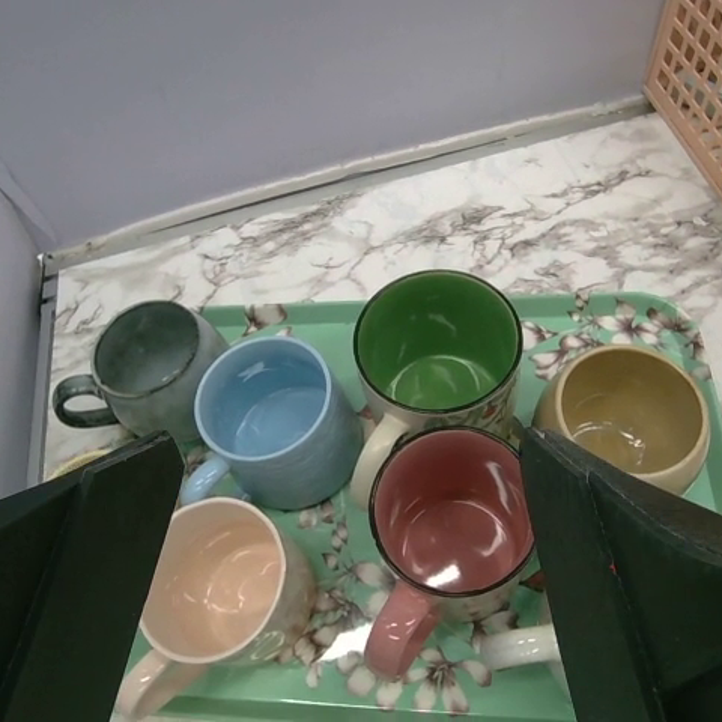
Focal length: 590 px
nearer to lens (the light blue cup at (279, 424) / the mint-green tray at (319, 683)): the mint-green tray
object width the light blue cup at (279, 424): 4.3 in
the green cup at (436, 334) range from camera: 16.7 in
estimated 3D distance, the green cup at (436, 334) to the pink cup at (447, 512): 4.9 in
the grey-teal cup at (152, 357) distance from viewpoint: 17.1 in
